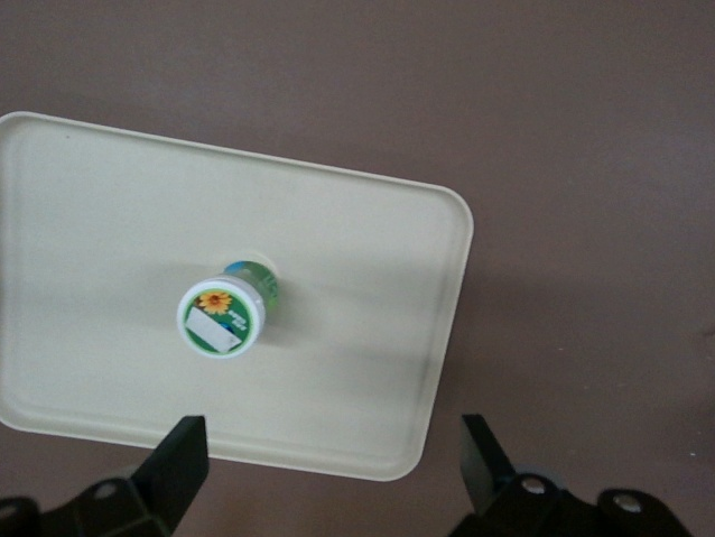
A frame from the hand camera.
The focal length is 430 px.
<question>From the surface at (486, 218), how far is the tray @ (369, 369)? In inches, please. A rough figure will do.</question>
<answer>7 inches.</answer>
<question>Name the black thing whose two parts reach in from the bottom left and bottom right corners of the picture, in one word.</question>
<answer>gripper</answer>
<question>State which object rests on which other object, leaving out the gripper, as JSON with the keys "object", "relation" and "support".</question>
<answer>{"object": "small container with a white lid", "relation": "on", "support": "cream tray"}</answer>
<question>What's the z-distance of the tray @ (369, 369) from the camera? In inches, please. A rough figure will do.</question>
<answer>15 inches.</answer>
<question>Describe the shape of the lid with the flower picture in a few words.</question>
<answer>round, like a disc</answer>
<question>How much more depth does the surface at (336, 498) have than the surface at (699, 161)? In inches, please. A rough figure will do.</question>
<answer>2 inches.</answer>
